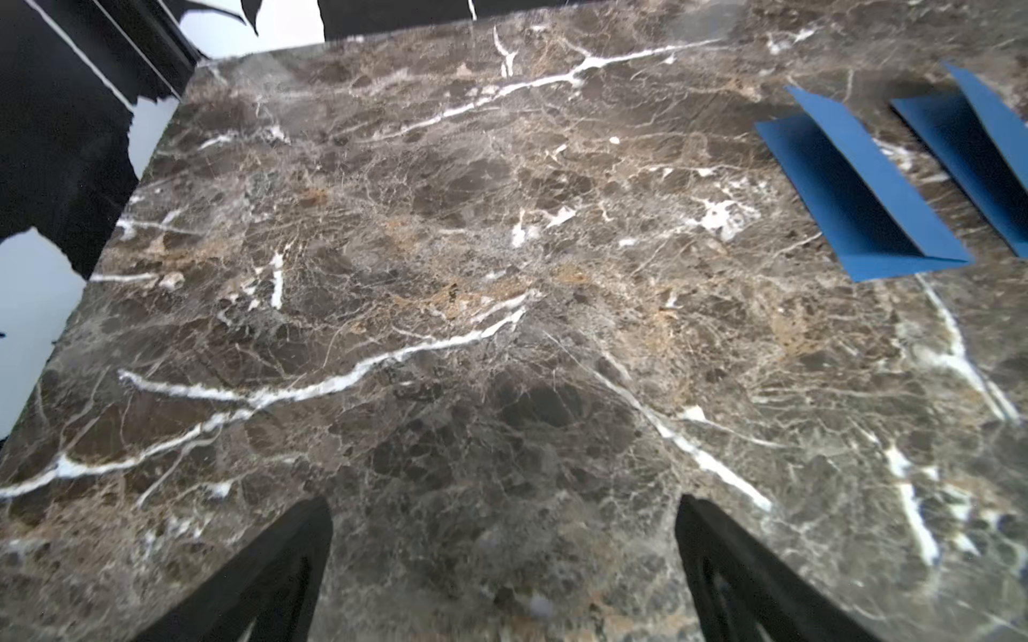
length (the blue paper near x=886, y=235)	0.115 metres.
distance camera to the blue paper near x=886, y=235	0.190 metres.
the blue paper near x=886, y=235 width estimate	0.053 metres.
